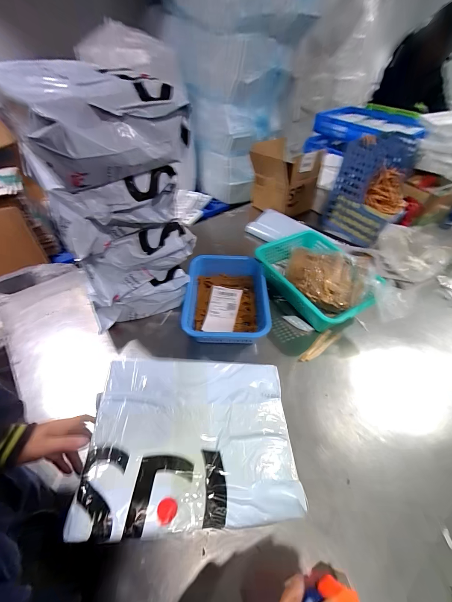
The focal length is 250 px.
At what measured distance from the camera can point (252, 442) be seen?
402 mm

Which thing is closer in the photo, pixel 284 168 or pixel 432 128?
pixel 284 168

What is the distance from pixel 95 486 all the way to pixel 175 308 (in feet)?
1.603

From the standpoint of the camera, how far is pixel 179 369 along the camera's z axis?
0.461m

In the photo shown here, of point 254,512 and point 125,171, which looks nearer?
point 254,512

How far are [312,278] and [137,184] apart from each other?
50.8 centimetres

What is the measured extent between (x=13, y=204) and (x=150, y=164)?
145.9 cm

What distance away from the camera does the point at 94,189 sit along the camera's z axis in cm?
48.5

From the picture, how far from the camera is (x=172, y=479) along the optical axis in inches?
13.77

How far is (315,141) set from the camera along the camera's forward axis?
1.614 meters

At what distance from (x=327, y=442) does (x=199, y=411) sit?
0.306m

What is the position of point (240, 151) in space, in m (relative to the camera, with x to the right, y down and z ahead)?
(0.128, -1.338, 2.248)

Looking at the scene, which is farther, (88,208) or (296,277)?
(296,277)

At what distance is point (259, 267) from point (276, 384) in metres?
0.409

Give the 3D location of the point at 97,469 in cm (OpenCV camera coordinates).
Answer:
(-17.5, 22.9, 34.1)

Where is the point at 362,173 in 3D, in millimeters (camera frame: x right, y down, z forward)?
(496, -462, 911)

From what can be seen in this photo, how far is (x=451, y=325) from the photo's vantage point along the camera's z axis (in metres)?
0.738

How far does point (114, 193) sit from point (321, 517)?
71.6cm

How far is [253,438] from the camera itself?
406 millimetres

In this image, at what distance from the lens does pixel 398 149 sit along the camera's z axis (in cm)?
96.7

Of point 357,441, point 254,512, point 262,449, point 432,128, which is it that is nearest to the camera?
point 254,512

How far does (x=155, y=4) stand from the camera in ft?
5.183

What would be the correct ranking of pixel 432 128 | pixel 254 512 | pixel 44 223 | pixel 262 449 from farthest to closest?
pixel 44 223
pixel 432 128
pixel 262 449
pixel 254 512
